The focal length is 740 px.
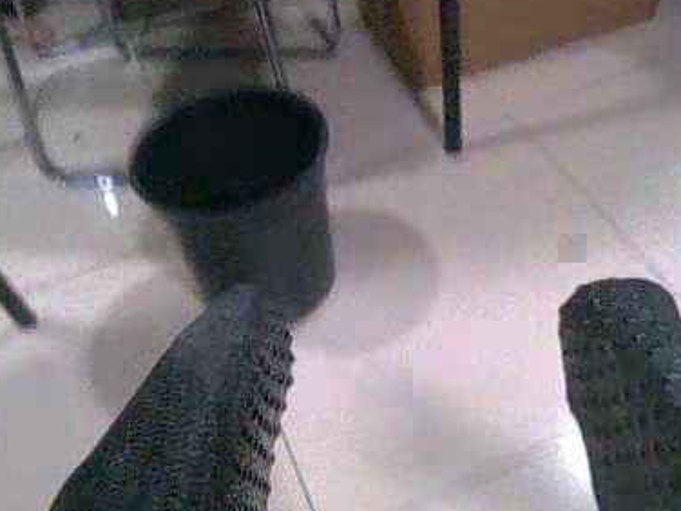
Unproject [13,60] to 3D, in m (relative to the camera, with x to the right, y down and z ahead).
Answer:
(-0.470, -0.280, 1.073)

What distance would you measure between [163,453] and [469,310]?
0.934 metres

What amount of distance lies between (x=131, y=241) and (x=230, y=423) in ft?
3.640

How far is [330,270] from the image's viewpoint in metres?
1.005

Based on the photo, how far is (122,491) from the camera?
63mm

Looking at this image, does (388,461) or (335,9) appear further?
(335,9)

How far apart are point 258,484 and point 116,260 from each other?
1.084m

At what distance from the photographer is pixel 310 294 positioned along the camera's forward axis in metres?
0.983

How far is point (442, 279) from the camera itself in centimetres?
101.7

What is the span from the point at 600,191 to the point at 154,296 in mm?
668

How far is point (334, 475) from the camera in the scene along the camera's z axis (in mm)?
864

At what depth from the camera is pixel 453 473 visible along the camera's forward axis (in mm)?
844

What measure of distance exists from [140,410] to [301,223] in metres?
0.818

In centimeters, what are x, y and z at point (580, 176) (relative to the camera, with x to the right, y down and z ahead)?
(36.4, -11.9, 110.5)

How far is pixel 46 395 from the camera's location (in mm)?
976

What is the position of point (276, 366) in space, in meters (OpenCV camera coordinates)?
(-0.008, 0.014, 0.093)

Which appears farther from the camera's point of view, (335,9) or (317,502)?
(335,9)

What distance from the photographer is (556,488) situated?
816mm

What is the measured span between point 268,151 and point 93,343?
1.173 feet

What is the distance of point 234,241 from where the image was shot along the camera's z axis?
0.859 meters
